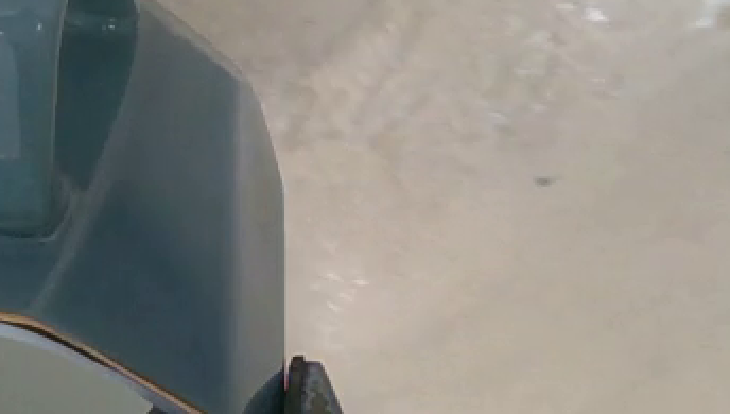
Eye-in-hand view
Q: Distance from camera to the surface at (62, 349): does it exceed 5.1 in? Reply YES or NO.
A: NO
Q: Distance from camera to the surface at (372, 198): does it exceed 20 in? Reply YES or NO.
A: NO
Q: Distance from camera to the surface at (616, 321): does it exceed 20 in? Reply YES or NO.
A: NO
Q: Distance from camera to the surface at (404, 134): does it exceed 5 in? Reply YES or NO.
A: YES
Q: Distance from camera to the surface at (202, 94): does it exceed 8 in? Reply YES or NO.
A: NO
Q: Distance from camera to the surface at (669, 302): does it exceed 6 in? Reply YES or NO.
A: YES
